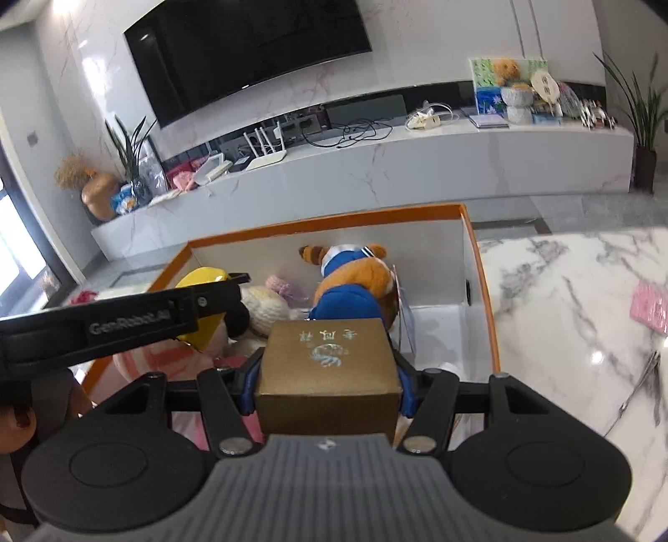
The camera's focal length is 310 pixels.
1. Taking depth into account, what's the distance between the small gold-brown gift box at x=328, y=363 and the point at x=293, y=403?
1.8 centimetres.
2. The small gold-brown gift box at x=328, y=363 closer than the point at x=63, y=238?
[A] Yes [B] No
[A]
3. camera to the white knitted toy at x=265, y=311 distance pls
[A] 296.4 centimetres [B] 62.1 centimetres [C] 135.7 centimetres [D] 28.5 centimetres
[D]
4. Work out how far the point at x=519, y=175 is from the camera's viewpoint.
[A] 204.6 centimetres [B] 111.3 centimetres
[B]
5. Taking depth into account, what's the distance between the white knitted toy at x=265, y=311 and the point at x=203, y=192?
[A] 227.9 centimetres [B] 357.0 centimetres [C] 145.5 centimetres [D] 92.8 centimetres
[C]
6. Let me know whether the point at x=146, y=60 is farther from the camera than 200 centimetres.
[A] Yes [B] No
[B]
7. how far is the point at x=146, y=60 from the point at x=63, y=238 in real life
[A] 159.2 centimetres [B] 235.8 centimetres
[A]
